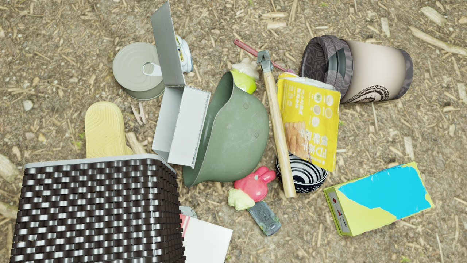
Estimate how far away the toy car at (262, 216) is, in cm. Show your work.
Opposite edges: (255, 203), (276, 231)
Actual size ≈ 8.5 cm
Size in the image = sqrt((276 - 255)^2 + (231 - 203)^2) = 35 px
Focal length ≈ 330 px
Distance from the camera = focal length * actual size / size in the image = 330 * 8.5 / 35 = 80.1 cm
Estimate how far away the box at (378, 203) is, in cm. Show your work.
Opposite edges: (331, 215), (424, 184)
Actual size ≈ 23.3 cm
Size in the image = sqrt((424 - 331)^2 + (215 - 184)^2) = 98 px
Distance from the camera = focal length * actual size / size in the image = 330 * 23.3 / 98 = 78.5 cm
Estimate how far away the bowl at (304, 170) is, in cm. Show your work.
Opposite edges: (275, 160), (323, 183)
Actual size ≈ 12.6 cm
Size in the image = sqrt((323 - 275)^2 + (183 - 160)^2) = 53 px
Distance from the camera = focal length * actual size / size in the image = 330 * 12.6 / 53 = 78.5 cm
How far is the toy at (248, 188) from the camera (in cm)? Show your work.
Opposite edges: (228, 203), (275, 175)
Actual size ≈ 12.9 cm
Size in the image = sqrt((275 - 228)^2 + (203 - 175)^2) = 55 px
Distance from the camera = focal length * actual size / size in the image = 330 * 12.9 / 55 = 77.4 cm
